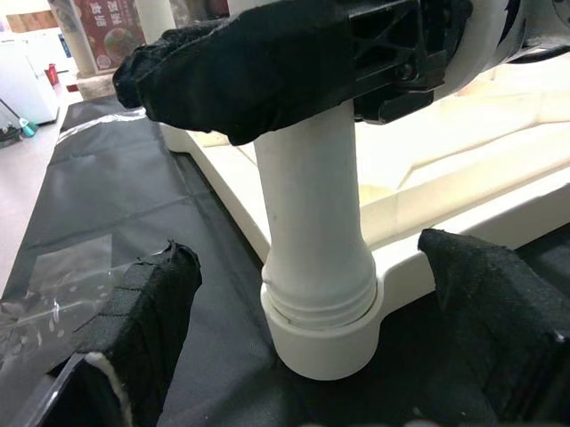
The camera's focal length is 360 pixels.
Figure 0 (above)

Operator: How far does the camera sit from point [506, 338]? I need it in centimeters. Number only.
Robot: 6.7
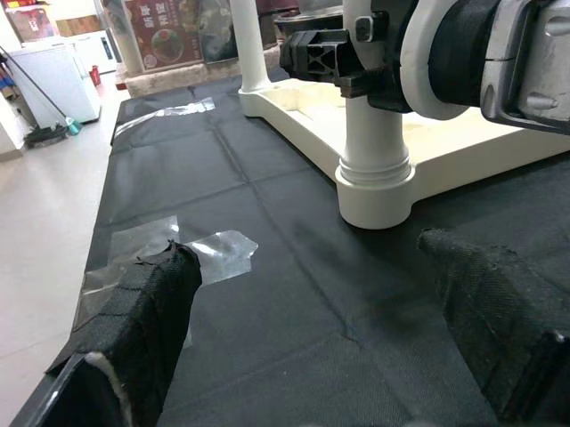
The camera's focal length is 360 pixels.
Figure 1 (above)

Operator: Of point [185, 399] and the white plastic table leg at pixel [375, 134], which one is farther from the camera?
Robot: white plastic table leg at pixel [375, 134]
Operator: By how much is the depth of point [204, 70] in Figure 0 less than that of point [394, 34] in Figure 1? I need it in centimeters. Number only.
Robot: 9.1
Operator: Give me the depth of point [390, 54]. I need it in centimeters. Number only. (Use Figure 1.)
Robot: 17.0
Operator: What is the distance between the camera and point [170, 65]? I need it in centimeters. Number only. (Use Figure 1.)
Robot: 104.9
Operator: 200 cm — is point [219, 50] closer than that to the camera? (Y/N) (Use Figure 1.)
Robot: Y
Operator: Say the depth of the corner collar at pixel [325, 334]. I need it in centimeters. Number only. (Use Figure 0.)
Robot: 15.0
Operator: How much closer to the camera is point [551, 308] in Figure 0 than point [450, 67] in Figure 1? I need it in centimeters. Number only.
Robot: 8.8
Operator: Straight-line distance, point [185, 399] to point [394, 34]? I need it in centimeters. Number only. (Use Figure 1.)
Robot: 20.3
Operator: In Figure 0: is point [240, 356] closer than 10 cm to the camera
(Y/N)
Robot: N
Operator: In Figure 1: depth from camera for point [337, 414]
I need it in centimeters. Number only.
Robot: 16.4
